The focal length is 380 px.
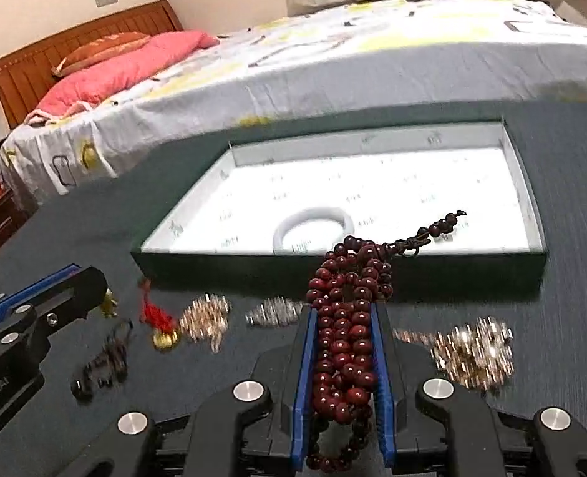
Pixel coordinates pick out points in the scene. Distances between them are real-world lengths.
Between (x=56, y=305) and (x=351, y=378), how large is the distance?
0.402 feet

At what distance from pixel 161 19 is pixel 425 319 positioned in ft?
8.061

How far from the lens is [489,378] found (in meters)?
0.168

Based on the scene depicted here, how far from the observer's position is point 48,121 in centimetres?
114.5

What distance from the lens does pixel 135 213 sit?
0.463m

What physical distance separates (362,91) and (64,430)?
1.997 ft

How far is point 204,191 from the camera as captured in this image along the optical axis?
0.423m

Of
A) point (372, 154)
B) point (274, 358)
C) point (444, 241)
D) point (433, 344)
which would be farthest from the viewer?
point (372, 154)

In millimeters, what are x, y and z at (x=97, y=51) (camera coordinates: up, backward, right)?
(746, -1295, -837)

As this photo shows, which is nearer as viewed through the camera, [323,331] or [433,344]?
[323,331]

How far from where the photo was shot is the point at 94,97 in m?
1.141

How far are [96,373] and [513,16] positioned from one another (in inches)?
43.09

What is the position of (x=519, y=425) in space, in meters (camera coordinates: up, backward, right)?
(-0.040, -0.062, 0.045)

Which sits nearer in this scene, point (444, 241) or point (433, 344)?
point (433, 344)

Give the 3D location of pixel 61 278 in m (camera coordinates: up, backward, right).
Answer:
(-0.019, -0.151, -0.107)

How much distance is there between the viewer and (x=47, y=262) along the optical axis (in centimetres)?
43.8

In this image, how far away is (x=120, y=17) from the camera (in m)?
1.733

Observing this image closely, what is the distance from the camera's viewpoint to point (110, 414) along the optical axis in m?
0.225

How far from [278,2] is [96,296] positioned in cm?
216.5

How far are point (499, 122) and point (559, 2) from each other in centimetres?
176.7

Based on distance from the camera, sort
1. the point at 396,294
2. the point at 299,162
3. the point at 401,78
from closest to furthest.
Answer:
the point at 396,294
the point at 299,162
the point at 401,78

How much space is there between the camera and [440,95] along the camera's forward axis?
0.544m

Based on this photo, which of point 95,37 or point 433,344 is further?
point 95,37
